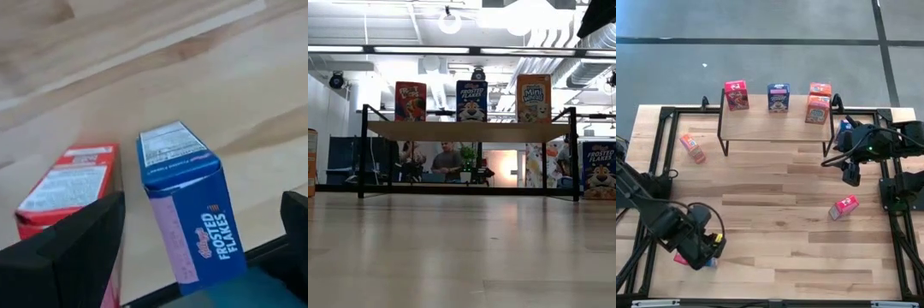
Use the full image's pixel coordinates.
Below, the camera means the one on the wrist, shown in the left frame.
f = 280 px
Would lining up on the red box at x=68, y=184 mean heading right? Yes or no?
No
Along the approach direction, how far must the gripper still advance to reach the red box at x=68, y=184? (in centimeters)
4.8
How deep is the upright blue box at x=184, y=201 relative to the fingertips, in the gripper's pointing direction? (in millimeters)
24
